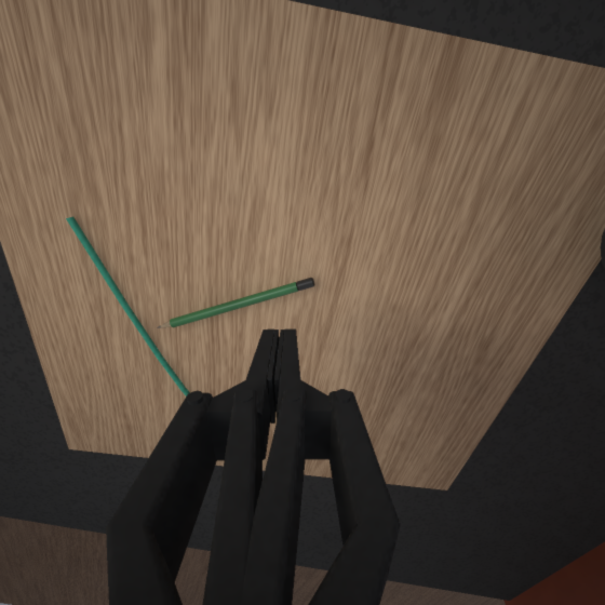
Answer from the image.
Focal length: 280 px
How much distance separates the camera from the pen located at column 240, row 303 in cm? 20.8
How much distance separates the camera from the surface at column 106, row 34 in cm? 14.6
How much distance separates the camera from the surface at column 88, row 49 in cm? 14.8
How much distance separates the camera from the surface at column 226, row 106 in cm? 15.9
How much distance separates the camera from the surface at column 86, row 292 in cm? 21.3
How much distance separates the camera from the surface at column 489, row 286 in cm? 20.7
What is the distance between the camera and the surface at column 226, row 316 in cm? 22.1
